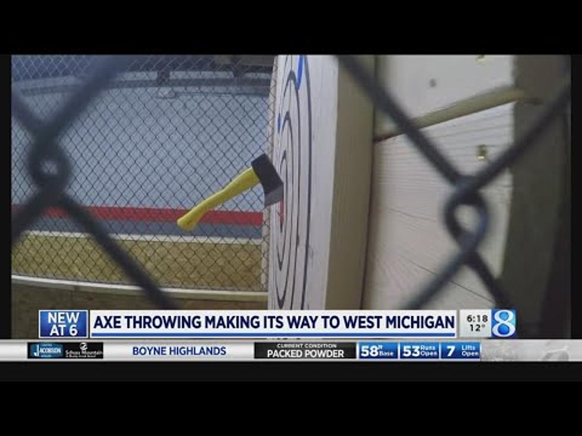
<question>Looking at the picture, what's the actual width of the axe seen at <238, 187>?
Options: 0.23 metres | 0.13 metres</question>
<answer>0.13 metres</answer>
